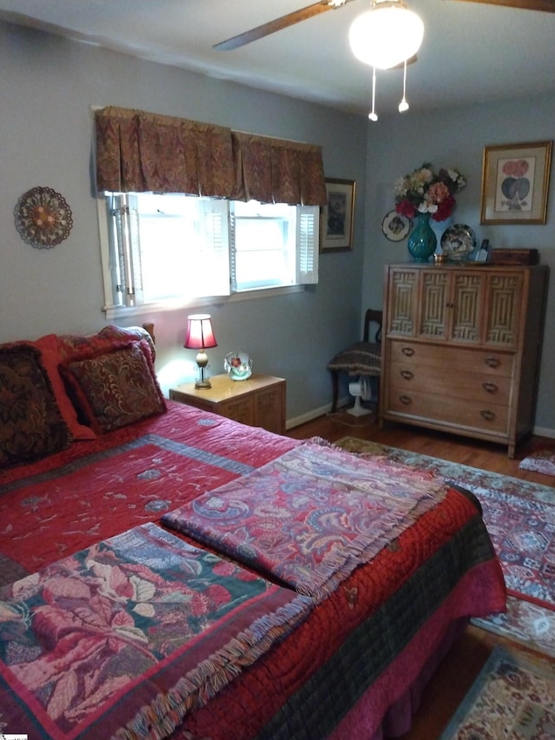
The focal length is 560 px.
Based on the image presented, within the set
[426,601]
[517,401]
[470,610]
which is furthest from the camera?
[517,401]

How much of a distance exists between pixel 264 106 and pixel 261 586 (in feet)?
10.8

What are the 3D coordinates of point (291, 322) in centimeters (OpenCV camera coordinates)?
(11, -37, 431)

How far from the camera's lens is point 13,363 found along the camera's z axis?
2281 millimetres

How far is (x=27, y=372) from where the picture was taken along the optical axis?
230 centimetres

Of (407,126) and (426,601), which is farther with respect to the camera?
(407,126)

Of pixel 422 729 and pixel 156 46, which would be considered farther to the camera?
pixel 156 46

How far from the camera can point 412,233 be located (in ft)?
14.2

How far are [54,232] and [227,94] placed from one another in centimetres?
149

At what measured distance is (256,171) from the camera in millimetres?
3618

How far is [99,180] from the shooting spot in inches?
111

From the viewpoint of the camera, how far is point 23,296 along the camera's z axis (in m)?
2.68

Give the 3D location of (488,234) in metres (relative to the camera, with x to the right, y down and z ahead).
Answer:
(1.58, -1.02, 4.22)

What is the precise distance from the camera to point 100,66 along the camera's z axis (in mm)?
2823

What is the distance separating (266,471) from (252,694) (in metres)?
0.96

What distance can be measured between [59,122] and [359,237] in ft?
9.17

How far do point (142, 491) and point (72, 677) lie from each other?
907mm

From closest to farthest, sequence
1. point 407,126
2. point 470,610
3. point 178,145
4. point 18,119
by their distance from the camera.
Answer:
1. point 470,610
2. point 18,119
3. point 178,145
4. point 407,126

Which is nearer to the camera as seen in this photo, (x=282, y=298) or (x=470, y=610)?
(x=470, y=610)

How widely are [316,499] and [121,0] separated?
2068 millimetres

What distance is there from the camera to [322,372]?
4.72 metres

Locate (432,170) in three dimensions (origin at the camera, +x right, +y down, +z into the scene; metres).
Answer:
(1.20, -1.54, 4.34)

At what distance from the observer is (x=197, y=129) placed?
322cm
